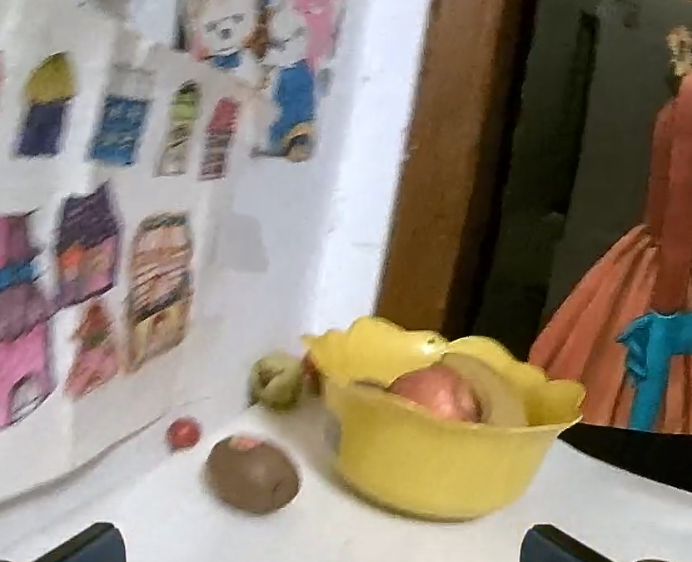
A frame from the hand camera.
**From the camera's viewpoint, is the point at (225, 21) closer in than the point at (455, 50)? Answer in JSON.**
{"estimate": true}

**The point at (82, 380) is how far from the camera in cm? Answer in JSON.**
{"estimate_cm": 33.6}

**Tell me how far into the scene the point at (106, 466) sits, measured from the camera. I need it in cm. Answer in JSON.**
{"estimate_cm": 38.1}

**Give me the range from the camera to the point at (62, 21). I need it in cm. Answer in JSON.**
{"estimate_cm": 26.9}

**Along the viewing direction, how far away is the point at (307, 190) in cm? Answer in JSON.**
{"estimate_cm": 62.5}

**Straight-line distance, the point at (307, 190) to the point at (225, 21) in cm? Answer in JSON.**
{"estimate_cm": 23.5}

